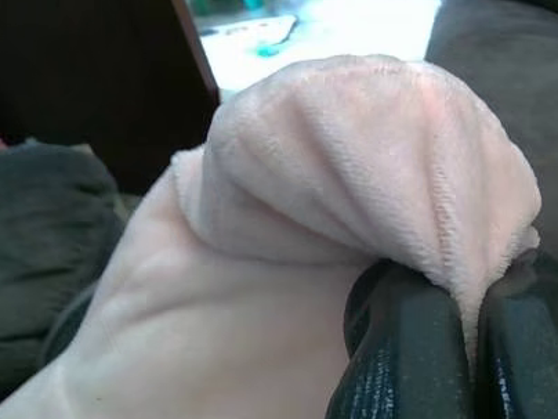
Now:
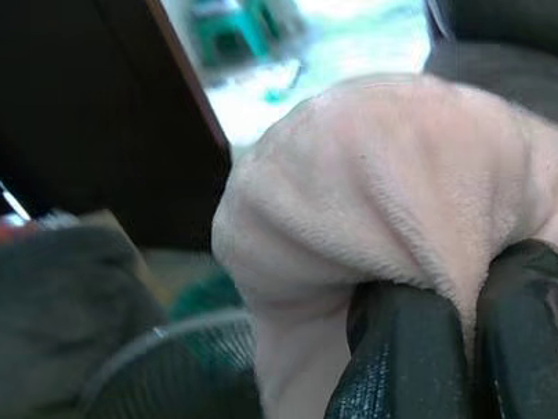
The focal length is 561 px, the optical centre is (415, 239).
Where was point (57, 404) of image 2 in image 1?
[20, 335]
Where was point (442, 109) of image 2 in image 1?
moved
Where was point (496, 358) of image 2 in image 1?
on the gripper
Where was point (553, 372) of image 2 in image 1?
on the gripper
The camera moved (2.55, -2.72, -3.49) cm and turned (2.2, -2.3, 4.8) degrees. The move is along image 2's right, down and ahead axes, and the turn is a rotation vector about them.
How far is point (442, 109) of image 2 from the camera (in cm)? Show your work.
Same point in image 1: it moved, so can't triangulate
Estimated depth ≈ 9.0 cm
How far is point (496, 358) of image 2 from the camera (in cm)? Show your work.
Same point in image 1: it moves with the camera, so can't triangulate
Estimated depth ≈ 6.6 cm
